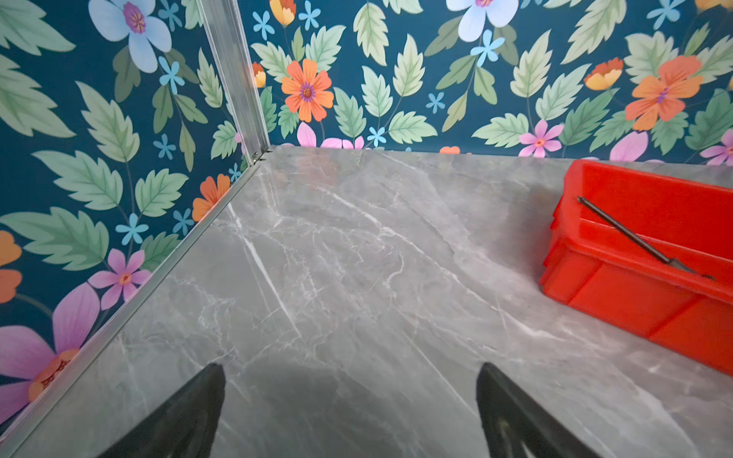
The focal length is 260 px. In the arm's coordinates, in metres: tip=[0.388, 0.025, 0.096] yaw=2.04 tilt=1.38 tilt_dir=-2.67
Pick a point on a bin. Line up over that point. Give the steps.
Bin: at (634, 313)
Where the gripper would land: (360, 446)
Gap right in the image ≈ 0.193 m
Gap up in the image ≈ 0.062 m
Image right, in the arm's axes = (cos(yaw), sin(yaw)) = (cos(2.04), sin(2.04)) = (-0.452, 0.892)
Image up, in the arm's axes = (-sin(yaw), cos(yaw)) = (-0.892, -0.452)
Move = gap right × image right + gap up × image up = 0.193 × (-0.452, 0.892) + 0.062 × (-0.892, -0.452) = (-0.143, 0.144) m
Target = tip + move = (0.388, 0.025) + (-0.143, 0.144) = (0.245, 0.169) m
Distance to move = √((-0.143)² + 0.144²) = 0.203 m
Lined up to begin with (within 0.02 m)? 0.203 ≥ 0.02, so no
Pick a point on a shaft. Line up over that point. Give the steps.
Shaft: at (634, 237)
Where the gripper would land: (360, 446)
Gap right in the image ≈ 0.210 m
Gap up in the image ≈ 0.103 m
Image right, in the arm's axes = (cos(yaw), sin(yaw)) = (cos(2.04), sin(2.04)) = (-0.452, 0.892)
Image up, in the arm's axes = (-sin(yaw), cos(yaw)) = (-0.892, -0.452)
Move = gap right × image right + gap up × image up = 0.210 × (-0.452, 0.892) + 0.103 × (-0.892, -0.452) = (-0.187, 0.141) m
Target = tip + move = (0.388, 0.025) + (-0.187, 0.141) = (0.201, 0.166) m
Distance to move = √((-0.187)² + 0.141²) = 0.234 m
Lined up to begin with (within 0.02 m)? 0.234 ≥ 0.02, so no
